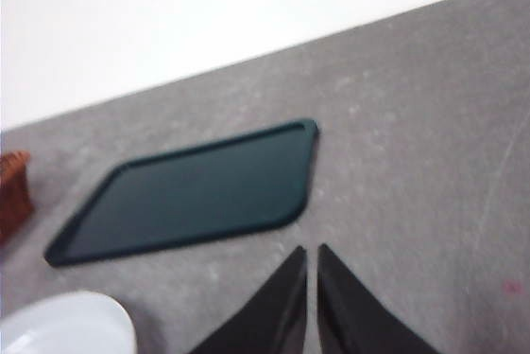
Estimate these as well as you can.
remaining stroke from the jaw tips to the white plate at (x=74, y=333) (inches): 5.5
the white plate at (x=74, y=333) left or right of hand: left
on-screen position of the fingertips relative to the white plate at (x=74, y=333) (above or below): above
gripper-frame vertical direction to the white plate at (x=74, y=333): down
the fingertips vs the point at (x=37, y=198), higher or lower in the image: lower
